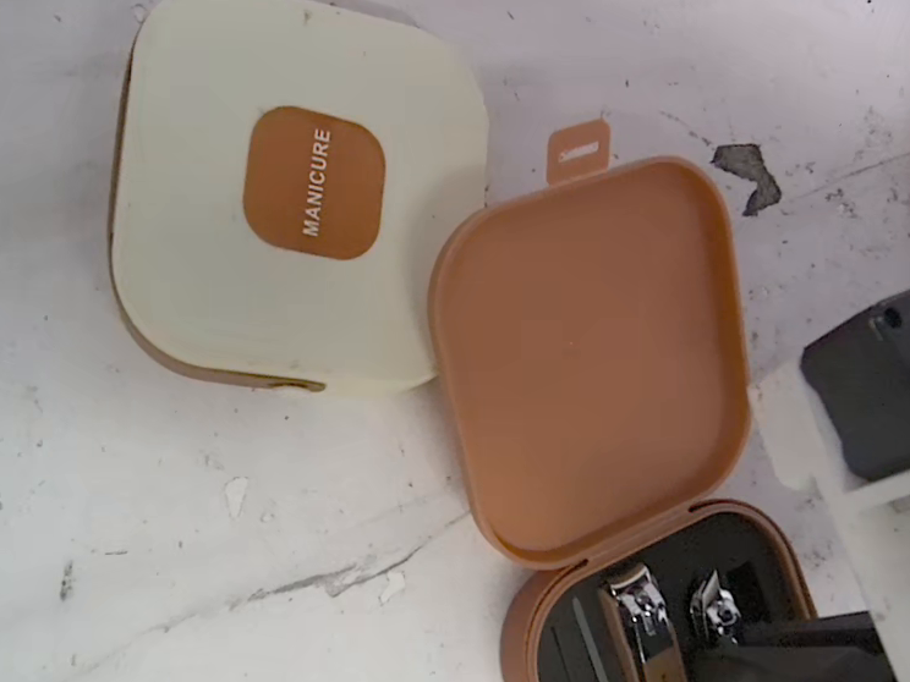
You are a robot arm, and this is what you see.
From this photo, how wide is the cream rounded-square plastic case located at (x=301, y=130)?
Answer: 9.9 centimetres
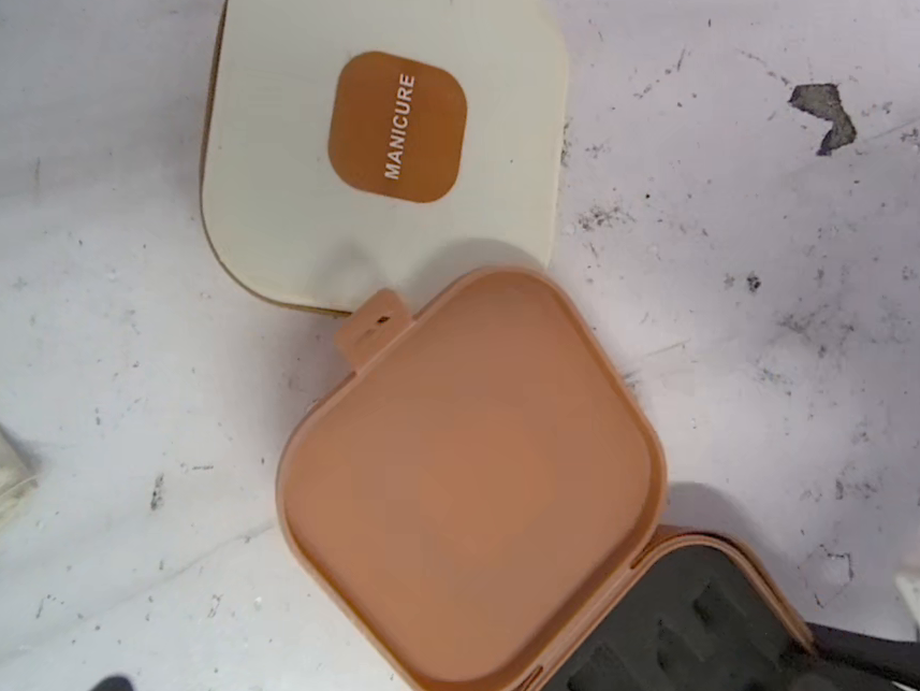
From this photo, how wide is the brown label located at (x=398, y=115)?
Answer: 3.9 centimetres
